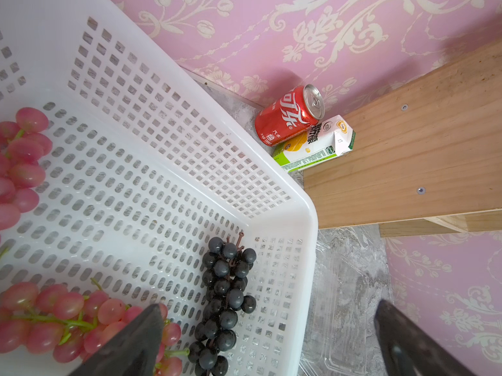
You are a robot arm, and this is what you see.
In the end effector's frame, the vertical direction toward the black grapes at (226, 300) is down.
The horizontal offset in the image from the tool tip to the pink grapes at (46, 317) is 16.7 cm left.
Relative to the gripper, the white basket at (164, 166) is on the left.
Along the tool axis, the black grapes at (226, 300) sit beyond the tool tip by 11.1 cm.
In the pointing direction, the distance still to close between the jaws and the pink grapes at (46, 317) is 4.2 cm.
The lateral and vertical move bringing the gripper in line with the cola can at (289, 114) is 3.1 cm right and 3.3 cm up.
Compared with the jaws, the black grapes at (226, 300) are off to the left.
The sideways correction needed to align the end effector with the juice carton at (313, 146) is 7.2 cm right.
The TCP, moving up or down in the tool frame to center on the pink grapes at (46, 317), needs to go 6.6 cm down.
